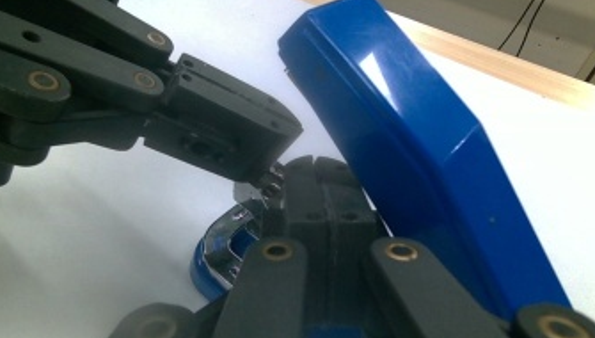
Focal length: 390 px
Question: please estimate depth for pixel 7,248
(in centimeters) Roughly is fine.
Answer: 14 centimeters

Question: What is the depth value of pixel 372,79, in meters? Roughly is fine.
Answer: 0.07 meters

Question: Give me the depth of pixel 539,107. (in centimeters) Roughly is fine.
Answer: 25 centimeters

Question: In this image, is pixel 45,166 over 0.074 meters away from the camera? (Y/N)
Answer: Y

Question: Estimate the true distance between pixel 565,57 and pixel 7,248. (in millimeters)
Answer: 1402 millimeters

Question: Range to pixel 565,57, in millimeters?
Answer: 1158 millimeters

